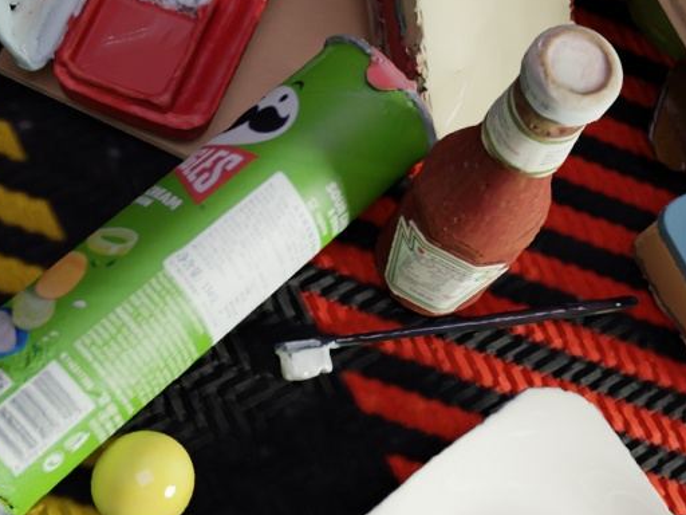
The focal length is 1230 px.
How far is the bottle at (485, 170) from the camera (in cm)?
50.2
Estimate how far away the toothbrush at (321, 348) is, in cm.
57.7
